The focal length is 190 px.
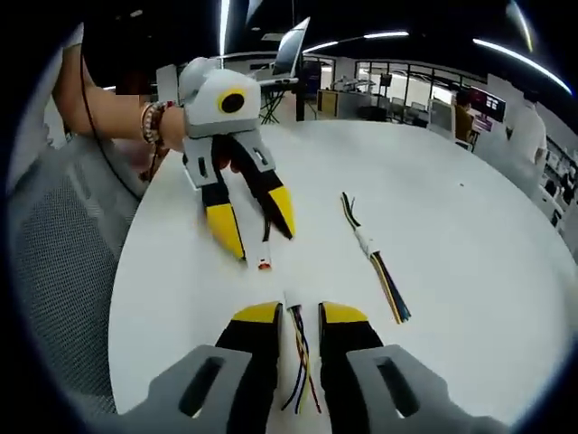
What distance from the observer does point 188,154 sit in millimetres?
159

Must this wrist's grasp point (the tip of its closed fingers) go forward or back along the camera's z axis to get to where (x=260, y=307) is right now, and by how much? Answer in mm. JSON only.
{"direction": "back", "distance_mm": 24}

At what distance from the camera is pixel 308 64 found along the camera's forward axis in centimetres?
433.0

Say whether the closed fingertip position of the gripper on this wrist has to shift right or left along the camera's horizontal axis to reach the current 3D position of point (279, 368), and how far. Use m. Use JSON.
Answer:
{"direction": "left", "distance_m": 0.022}

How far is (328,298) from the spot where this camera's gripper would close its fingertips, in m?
0.016

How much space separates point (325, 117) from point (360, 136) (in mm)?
4336

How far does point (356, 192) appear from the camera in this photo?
25.0 cm

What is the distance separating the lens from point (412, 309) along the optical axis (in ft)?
0.398

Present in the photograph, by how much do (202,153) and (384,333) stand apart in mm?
223

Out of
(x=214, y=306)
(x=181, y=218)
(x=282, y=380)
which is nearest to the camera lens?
(x=282, y=380)

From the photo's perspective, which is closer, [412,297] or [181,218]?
[412,297]

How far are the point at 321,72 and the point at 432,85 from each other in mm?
3302

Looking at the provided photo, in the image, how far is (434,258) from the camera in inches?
6.26

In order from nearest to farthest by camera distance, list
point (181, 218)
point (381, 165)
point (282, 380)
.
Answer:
1. point (282, 380)
2. point (181, 218)
3. point (381, 165)

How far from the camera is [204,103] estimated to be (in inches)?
5.28

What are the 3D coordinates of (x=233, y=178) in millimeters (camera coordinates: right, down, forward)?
(-97, -64, 280)

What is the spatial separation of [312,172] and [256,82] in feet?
0.558

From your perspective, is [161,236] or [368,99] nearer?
[161,236]

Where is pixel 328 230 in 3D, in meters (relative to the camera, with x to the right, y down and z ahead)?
(0.033, 0.010, 0.194)

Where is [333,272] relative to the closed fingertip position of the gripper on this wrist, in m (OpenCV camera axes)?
(0.020, -0.011, 0.026)

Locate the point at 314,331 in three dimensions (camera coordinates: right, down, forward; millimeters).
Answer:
(13, 77, 116)

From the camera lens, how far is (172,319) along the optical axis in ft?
0.371

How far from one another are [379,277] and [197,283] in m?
0.157

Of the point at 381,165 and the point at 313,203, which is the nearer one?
the point at 313,203

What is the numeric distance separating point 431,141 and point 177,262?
33.39 inches

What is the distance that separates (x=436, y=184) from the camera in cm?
28.2

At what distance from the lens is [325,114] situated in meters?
4.426
